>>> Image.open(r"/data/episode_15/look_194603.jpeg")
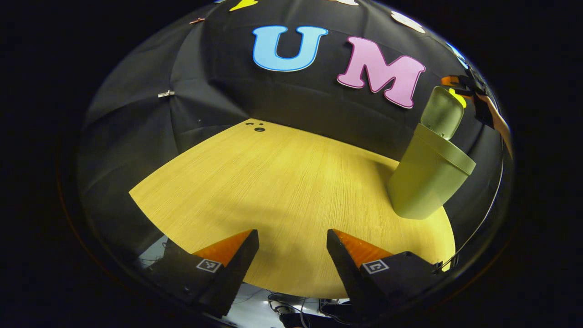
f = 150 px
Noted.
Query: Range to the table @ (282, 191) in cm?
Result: 37.6 cm
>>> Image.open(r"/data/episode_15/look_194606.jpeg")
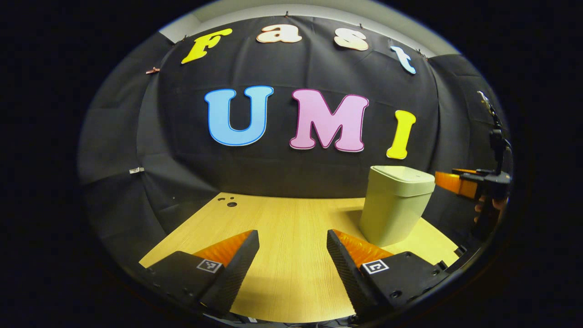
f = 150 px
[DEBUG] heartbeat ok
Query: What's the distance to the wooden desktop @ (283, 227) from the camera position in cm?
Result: 53.4 cm
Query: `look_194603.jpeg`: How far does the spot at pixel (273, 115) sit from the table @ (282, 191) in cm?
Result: 51.1 cm
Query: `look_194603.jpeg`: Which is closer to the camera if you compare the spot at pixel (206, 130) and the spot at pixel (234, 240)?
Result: the spot at pixel (234, 240)
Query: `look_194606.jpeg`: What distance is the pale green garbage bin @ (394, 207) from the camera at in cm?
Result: 31.9 cm
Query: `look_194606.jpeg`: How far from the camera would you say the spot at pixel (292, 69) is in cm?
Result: 53.0 cm
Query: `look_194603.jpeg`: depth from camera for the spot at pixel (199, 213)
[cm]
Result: 26.1 cm
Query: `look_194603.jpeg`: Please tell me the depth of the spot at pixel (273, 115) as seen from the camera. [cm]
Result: 70.8 cm
